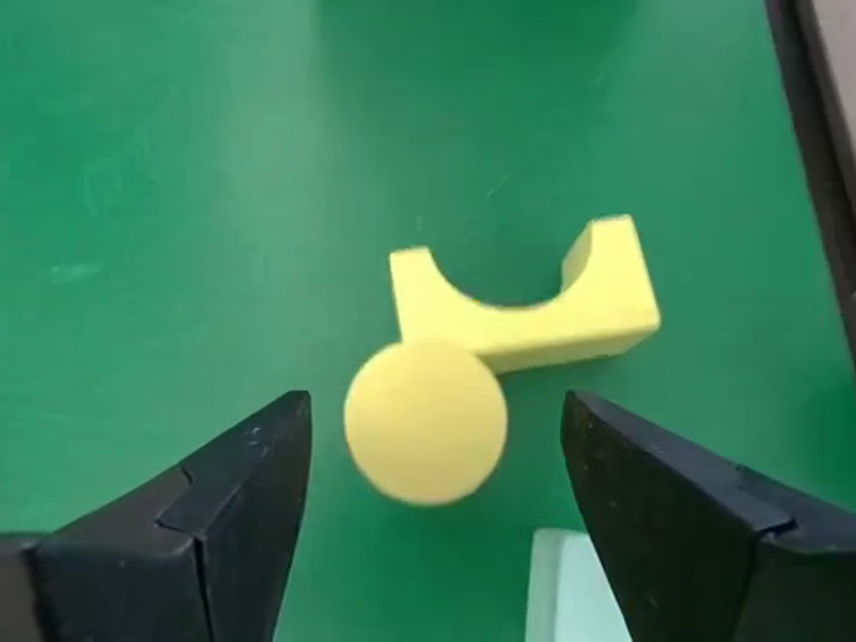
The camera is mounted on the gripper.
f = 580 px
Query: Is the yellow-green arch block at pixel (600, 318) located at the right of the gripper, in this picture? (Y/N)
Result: Y
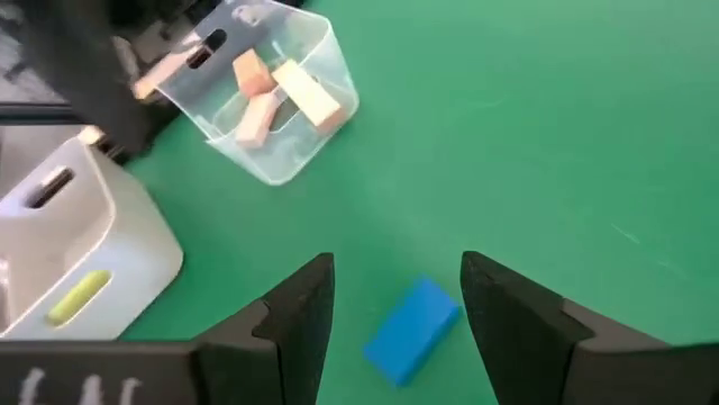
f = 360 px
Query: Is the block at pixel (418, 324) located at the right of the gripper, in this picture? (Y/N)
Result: Y
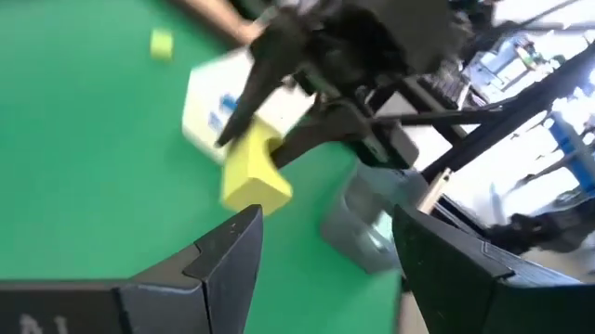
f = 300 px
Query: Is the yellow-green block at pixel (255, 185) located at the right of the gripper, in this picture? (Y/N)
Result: N
